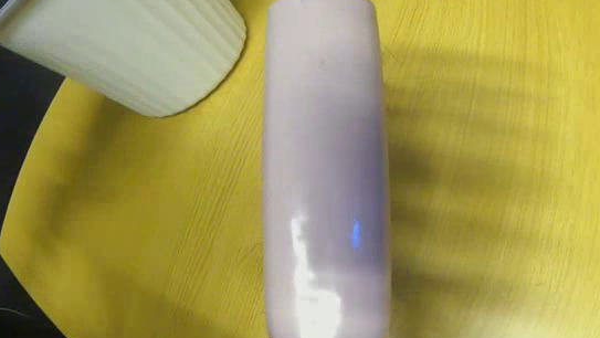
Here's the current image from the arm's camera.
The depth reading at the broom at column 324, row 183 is 9.2 centimeters.
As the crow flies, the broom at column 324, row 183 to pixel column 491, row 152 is 14.8 centimeters.
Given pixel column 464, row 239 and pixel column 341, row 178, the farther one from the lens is pixel column 464, row 239.
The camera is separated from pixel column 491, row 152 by 19.1 centimeters.
